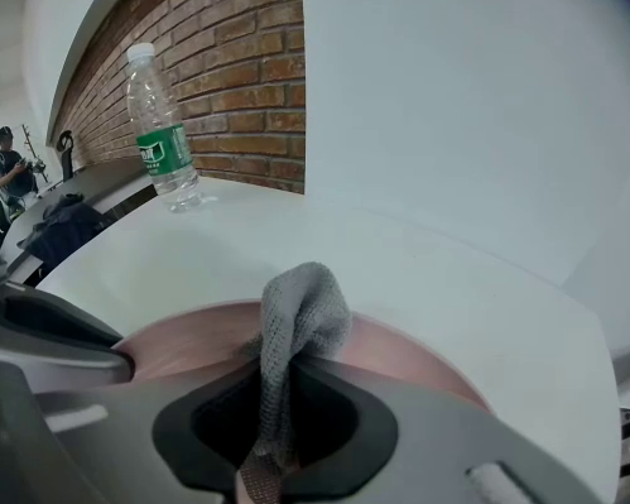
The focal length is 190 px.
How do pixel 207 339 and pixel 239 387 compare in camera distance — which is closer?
pixel 239 387

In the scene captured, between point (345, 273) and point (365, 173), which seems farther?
point (365, 173)

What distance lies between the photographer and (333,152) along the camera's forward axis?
0.744ft

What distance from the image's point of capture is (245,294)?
0.487 feet

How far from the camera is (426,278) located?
0.578 ft

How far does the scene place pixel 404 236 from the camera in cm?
22.1

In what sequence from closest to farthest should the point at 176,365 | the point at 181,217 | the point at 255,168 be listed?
the point at 176,365 < the point at 181,217 < the point at 255,168

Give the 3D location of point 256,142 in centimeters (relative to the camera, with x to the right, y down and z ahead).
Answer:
(-14.4, -29.2, 44.9)

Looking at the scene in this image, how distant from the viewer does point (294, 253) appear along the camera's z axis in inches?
7.43

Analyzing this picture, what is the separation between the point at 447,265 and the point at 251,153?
511 millimetres

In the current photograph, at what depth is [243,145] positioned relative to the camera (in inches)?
18.41

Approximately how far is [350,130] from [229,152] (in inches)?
17.34

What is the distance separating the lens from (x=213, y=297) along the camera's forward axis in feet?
0.47

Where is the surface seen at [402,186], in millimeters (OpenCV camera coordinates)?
(105, -78, 220)

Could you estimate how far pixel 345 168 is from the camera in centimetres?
23.4

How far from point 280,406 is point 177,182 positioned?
271 millimetres

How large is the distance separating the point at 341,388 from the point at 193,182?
28.7 centimetres

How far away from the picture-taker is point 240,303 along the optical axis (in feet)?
0.33

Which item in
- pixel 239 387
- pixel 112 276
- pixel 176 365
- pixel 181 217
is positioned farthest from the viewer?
pixel 181 217

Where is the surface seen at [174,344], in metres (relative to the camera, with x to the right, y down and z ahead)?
(-0.080, 0.054, 0.085)

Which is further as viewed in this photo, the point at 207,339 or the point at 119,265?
the point at 119,265

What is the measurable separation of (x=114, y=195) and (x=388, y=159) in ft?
2.52

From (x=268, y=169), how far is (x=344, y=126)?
1.121ft
